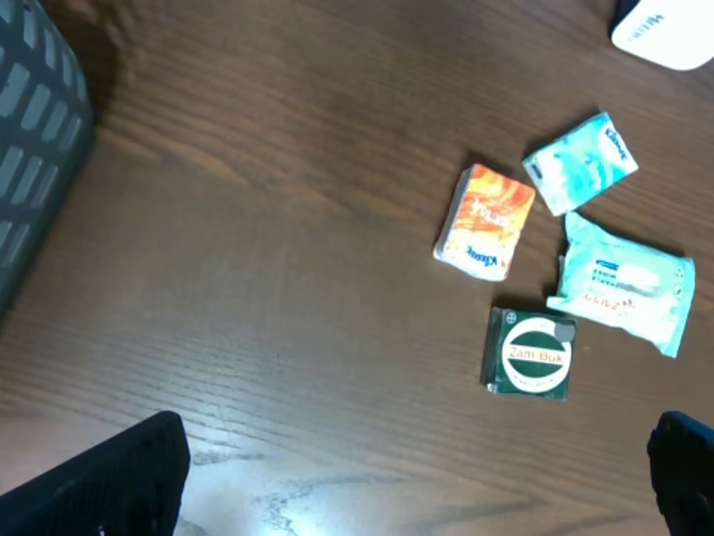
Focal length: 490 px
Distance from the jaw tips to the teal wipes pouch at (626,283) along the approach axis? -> 0.256 meters
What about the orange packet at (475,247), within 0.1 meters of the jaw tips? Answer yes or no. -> no
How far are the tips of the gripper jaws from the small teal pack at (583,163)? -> 0.323 meters
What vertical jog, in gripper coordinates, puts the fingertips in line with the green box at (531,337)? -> 0.131 meters down
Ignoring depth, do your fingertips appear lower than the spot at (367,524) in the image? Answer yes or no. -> no
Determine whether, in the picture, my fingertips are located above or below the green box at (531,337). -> below
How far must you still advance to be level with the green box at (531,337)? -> 0.230 meters
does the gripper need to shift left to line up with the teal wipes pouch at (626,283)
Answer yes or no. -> no
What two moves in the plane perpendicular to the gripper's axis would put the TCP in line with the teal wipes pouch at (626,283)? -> 0.163 meters to the right, then 0.100 meters down
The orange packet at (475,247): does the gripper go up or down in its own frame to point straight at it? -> down
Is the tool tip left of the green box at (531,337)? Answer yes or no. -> yes
